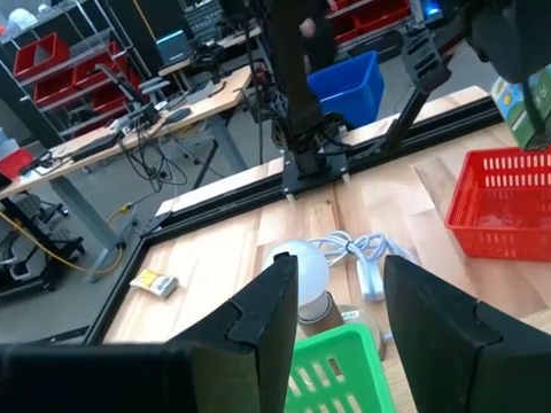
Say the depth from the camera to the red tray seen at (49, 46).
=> The camera is 412.4 centimetres from the red tray seen at (49, 46).
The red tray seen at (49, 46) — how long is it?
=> I'd guess 65.1 centimetres.
